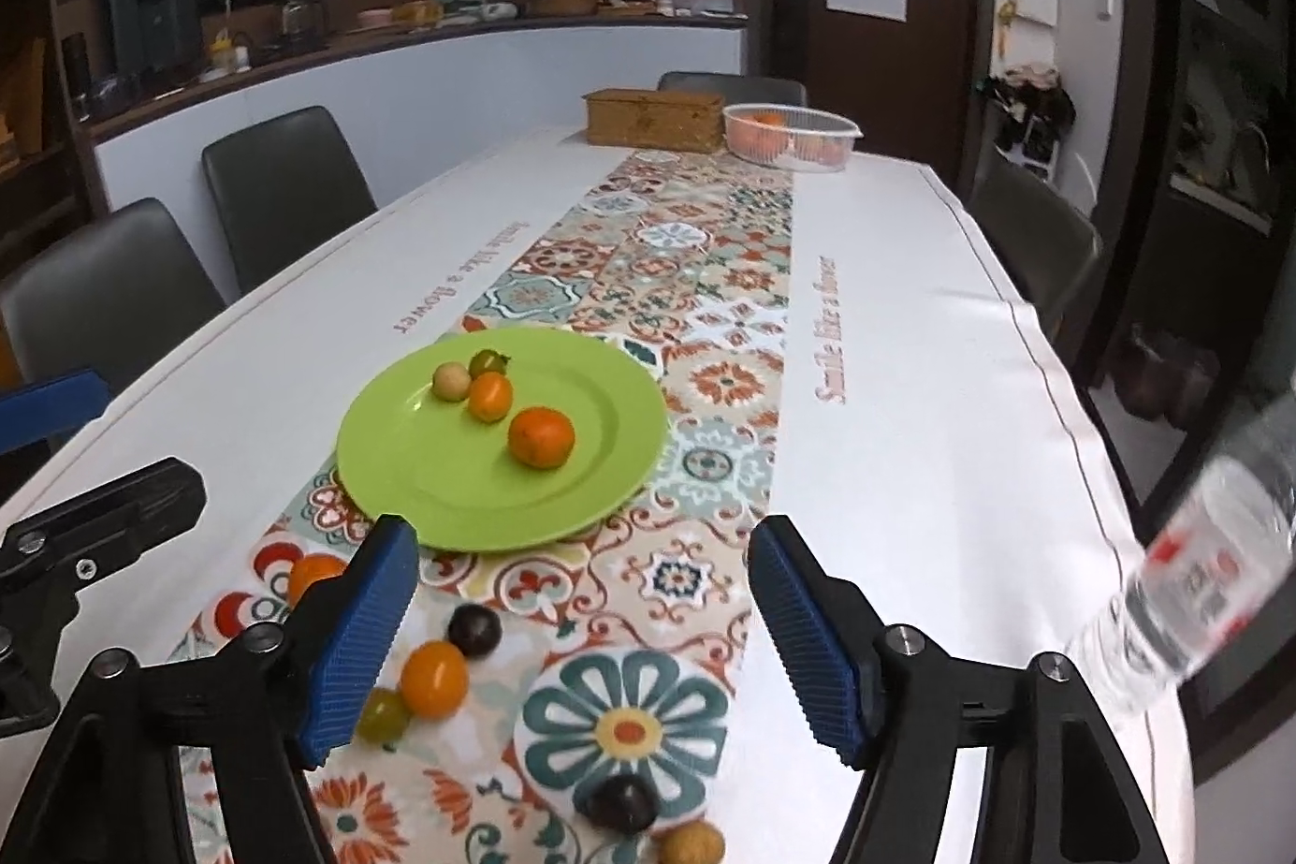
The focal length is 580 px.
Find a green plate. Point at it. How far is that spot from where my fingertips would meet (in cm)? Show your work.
Where the fingertips would meet: at (588, 523), depth ≈ 12.9 cm
Green plate: at (415, 457), depth ≈ 36.1 cm
Forward = object depth - fingertip depth = 36.1 - 12.9 = 23.2 cm
Right of the fingertips ≈ -11.0 cm
Down from the fingertips ≈ 2.4 cm
Straight-line distance = sqrt(forward^2 + right^2 + down^2) = sqrt(23.2^2 + (-11.0)^2 + 2.4^2) = 25.8 cm
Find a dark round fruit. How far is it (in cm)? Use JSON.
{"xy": [623, 803], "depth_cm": 17.3}
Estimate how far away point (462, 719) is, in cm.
22.3
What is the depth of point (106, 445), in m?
0.379
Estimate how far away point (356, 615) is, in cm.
8.3
